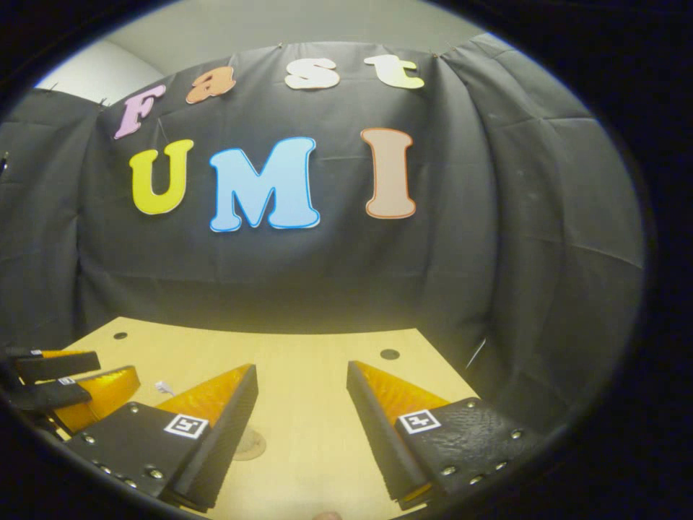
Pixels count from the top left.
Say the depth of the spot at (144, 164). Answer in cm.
About 56.9 cm.
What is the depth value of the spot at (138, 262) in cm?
About 62.5 cm.
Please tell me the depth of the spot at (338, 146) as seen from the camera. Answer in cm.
About 61.5 cm.
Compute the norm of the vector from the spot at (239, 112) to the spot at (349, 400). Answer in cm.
About 100.6 cm.
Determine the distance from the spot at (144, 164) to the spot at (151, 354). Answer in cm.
About 80.4 cm.
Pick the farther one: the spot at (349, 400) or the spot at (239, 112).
The spot at (239, 112).
